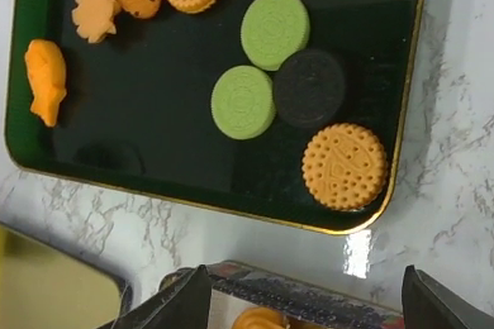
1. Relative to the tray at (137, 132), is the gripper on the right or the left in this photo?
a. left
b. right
b.
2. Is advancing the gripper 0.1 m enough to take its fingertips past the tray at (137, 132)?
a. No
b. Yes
a.
